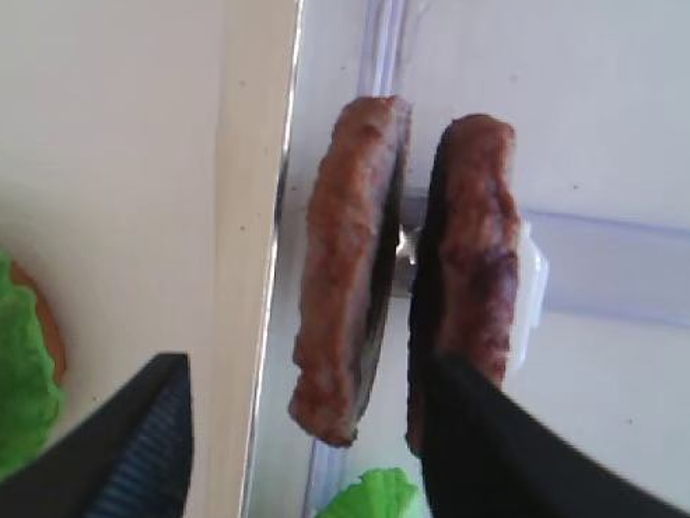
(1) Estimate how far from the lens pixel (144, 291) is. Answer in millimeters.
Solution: 242 mm
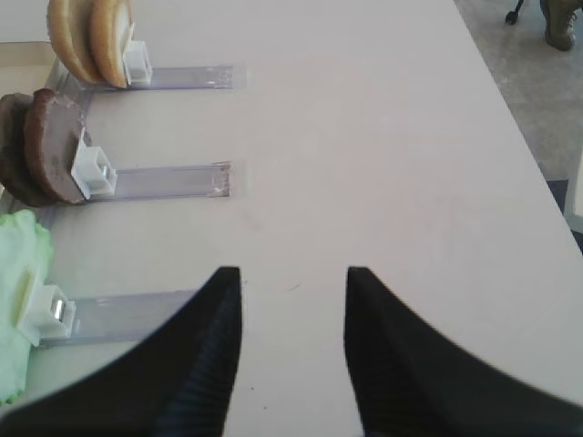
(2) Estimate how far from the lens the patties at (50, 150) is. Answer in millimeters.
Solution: 326 mm
